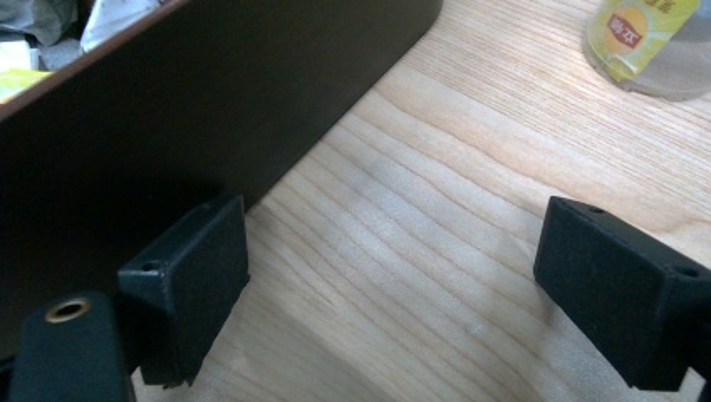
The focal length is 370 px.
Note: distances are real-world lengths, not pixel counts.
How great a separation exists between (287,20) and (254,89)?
1.6cm

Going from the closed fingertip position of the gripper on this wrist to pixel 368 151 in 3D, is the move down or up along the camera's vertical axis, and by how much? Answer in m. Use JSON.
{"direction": "up", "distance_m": 0.023}

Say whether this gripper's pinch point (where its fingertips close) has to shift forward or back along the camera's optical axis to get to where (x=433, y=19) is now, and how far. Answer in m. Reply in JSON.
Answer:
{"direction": "forward", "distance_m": 0.029}

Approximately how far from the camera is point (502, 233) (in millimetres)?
105

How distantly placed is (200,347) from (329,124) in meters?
0.08

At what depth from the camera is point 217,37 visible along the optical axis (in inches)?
2.49

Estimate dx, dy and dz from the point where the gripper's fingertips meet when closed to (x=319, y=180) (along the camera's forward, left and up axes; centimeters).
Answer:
(0.2, 2.0, 1.3)

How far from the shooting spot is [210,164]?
0.08 m

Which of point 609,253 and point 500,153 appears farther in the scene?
point 500,153

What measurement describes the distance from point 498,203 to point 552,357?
0.04 meters

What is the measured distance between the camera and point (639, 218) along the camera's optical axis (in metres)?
0.11

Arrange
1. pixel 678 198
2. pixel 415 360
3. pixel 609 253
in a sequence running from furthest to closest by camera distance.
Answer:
pixel 678 198
pixel 415 360
pixel 609 253

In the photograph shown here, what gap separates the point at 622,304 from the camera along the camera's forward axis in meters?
0.06

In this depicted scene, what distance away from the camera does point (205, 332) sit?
6.6cm

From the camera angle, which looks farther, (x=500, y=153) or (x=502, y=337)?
(x=500, y=153)

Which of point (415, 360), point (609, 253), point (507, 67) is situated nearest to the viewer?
point (609, 253)

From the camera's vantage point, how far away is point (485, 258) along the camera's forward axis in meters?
0.10

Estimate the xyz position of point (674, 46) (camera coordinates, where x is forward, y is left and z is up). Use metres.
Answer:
(0.113, -0.100, 0.048)

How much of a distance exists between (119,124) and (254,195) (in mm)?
49

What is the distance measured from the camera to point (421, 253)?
102mm

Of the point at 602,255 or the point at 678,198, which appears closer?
the point at 602,255

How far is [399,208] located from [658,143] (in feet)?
0.29

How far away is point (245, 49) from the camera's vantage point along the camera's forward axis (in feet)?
0.23

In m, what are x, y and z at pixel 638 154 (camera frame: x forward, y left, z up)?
(0.117, -0.092, 0.015)

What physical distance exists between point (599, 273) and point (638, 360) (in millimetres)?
15

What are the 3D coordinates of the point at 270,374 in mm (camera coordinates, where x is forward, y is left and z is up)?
(88, 20, -42)

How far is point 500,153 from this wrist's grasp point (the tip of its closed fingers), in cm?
4.5
